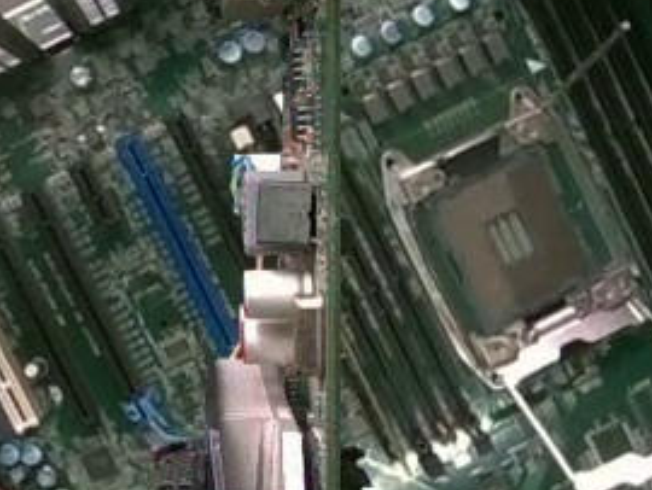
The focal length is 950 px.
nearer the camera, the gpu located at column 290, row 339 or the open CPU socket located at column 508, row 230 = the gpu
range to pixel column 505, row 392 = 38.4 cm
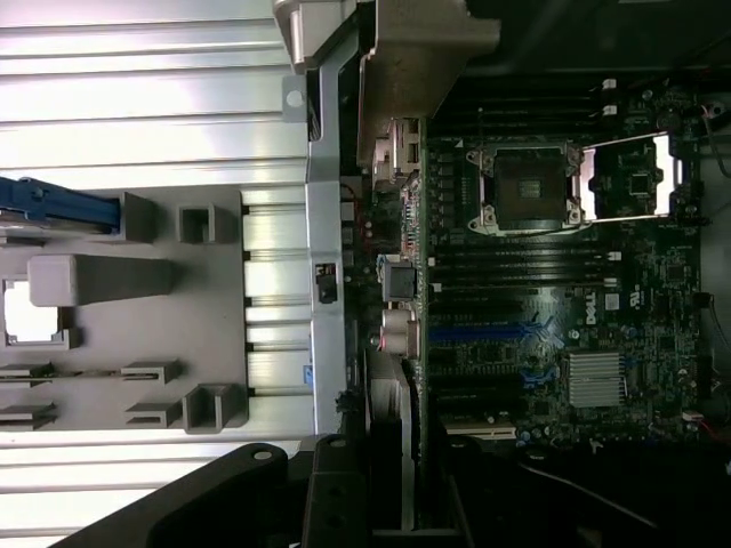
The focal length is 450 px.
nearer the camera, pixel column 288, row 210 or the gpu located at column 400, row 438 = the gpu located at column 400, row 438
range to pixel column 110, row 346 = 38.6 cm
